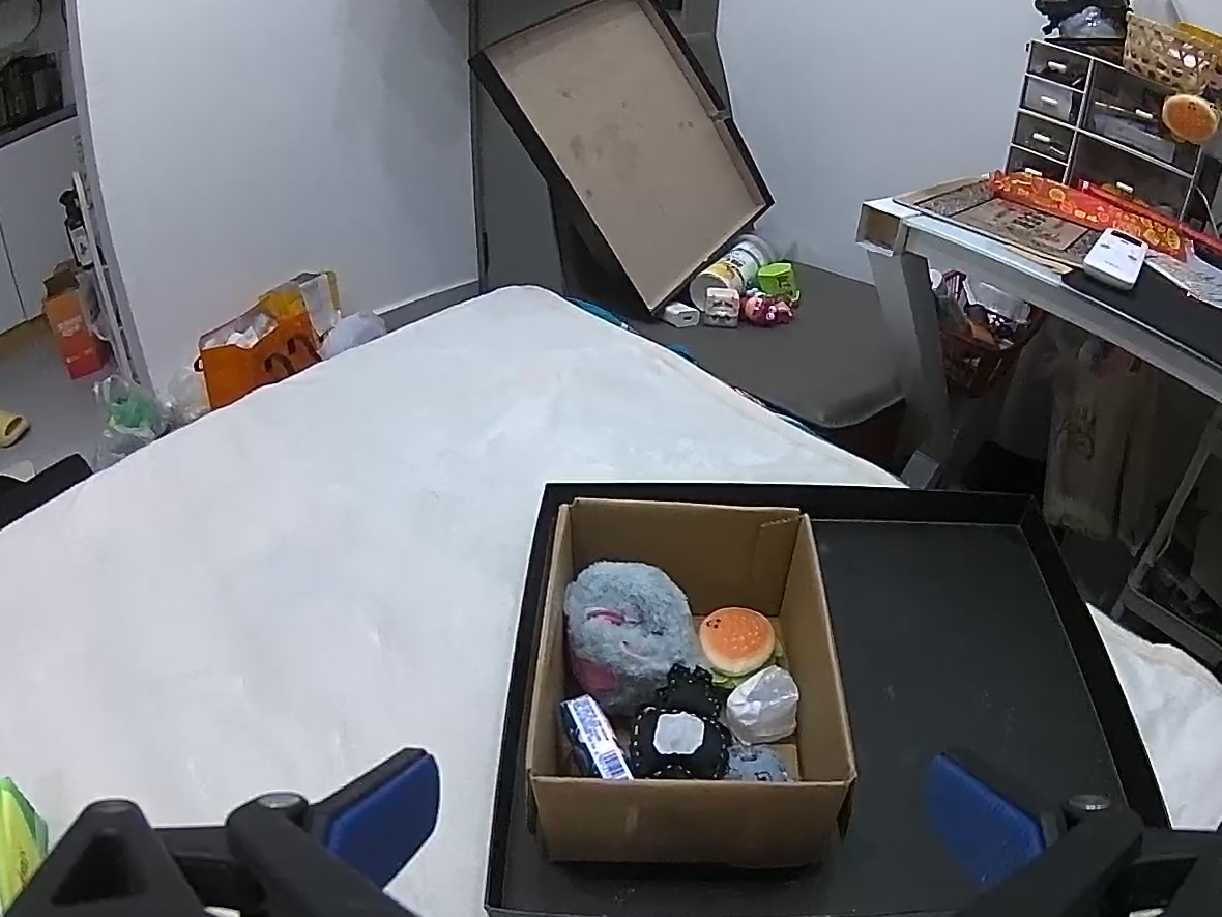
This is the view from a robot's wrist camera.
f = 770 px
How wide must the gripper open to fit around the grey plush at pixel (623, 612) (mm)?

About 78 millimeters, judging by the image.

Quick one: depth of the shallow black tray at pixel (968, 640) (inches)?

Approximately 21.2 inches.

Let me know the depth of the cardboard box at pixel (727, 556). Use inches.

The cardboard box at pixel (727, 556) sits about 19.7 inches away.

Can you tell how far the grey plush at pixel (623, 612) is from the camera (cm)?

I'd estimate 44.3 centimeters.

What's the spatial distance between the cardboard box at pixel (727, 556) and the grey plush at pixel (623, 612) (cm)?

Around 9.2 centimeters, point to point.

